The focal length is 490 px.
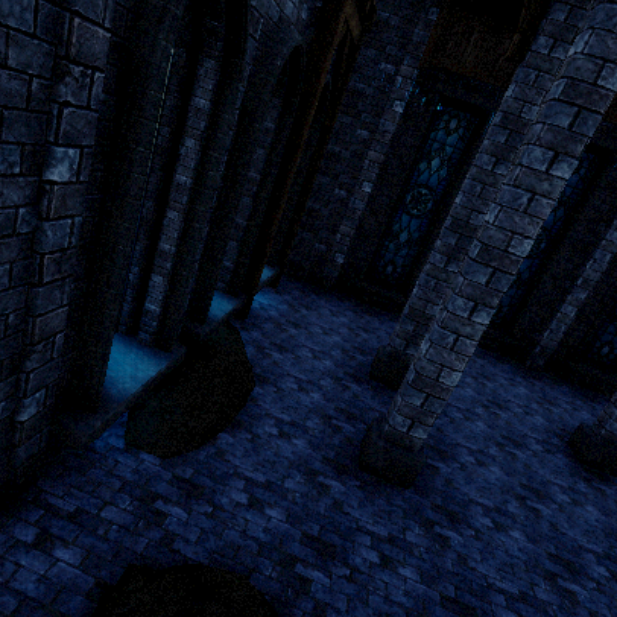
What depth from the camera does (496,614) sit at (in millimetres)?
4858

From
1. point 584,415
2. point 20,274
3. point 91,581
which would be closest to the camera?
point 20,274

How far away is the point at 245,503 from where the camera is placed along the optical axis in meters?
4.99

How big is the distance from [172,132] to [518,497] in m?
6.75

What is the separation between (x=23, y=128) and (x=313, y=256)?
36.8ft

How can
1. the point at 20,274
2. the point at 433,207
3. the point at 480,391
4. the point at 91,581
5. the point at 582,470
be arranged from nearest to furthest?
the point at 20,274 < the point at 91,581 < the point at 582,470 < the point at 480,391 < the point at 433,207

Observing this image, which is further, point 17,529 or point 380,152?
point 380,152

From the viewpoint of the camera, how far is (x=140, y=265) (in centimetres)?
574

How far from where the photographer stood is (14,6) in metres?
2.48

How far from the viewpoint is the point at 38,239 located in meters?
3.20

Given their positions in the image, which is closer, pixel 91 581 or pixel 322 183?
pixel 91 581

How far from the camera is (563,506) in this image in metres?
7.40

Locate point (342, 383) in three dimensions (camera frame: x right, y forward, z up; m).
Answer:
(0.57, 8.67, -1.38)

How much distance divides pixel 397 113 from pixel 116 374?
10094 millimetres

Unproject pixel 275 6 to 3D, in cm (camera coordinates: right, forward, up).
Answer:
(-45, 631, 363)

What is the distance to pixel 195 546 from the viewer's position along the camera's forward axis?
4232 mm

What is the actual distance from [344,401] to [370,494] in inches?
87.6

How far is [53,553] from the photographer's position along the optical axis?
11.9 ft

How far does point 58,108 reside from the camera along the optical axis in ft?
9.73

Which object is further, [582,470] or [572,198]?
[572,198]

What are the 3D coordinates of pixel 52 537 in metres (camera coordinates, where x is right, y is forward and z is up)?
(-2.18, 3.76, -1.95)

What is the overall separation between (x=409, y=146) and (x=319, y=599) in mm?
11267

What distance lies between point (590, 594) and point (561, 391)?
25.8 ft
